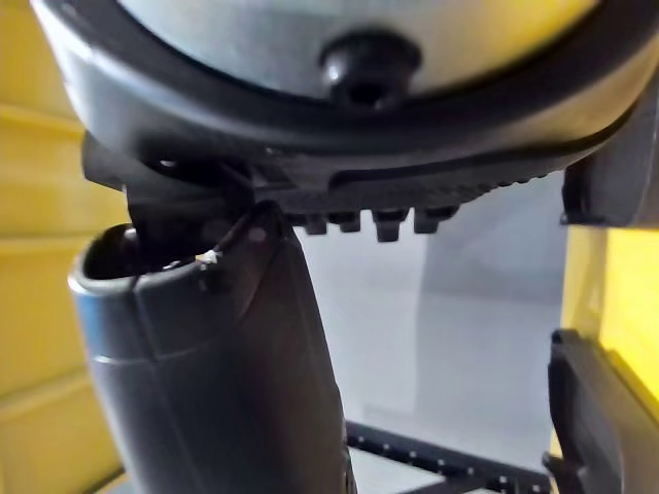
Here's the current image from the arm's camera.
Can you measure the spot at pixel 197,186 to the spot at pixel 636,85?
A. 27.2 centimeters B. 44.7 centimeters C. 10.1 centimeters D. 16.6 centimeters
C
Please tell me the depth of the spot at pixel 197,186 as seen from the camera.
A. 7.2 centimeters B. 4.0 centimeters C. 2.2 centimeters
A
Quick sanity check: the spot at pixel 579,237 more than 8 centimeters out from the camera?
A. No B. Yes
B
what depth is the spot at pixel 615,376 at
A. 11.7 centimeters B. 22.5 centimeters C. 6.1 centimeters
A
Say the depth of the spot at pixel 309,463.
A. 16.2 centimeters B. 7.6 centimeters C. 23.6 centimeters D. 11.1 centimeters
B
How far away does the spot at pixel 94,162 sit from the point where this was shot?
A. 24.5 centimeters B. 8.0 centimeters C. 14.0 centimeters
B
